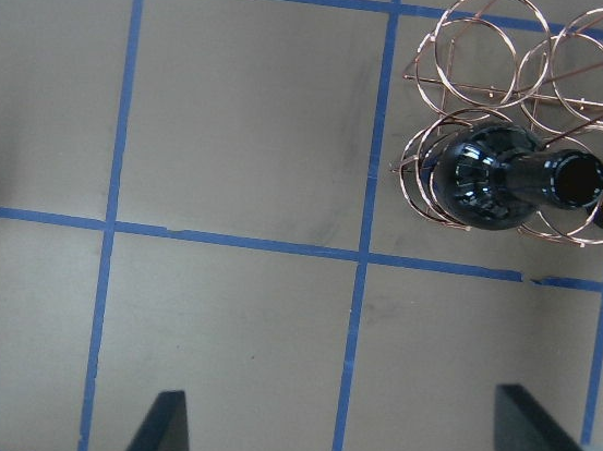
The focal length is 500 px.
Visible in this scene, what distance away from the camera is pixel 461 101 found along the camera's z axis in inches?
18.83

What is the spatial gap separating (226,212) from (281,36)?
0.580 feet

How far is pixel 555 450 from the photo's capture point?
0.367ft

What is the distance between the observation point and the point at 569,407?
0.493m

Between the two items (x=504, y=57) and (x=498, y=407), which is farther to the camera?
(x=504, y=57)

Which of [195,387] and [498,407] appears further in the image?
[195,387]

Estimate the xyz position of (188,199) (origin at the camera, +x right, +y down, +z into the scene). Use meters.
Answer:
(-0.109, -0.025, 0.484)

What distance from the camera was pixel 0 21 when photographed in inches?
18.74

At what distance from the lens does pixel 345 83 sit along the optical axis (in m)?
0.478

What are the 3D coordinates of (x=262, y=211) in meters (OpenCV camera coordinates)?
(-0.038, -0.013, 0.485)

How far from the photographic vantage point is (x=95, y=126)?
0.481 metres

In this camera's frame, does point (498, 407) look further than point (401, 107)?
No

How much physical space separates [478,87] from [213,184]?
269mm

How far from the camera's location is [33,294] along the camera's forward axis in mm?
490

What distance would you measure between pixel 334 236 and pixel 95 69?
279 millimetres

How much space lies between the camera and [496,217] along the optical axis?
0.317 meters

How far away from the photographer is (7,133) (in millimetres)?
482

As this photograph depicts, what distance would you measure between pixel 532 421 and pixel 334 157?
14.80 inches

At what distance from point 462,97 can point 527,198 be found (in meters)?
0.151

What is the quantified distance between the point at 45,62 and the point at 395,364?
444 mm

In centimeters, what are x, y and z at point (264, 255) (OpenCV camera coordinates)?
(-3.6, 2.9, 48.7)
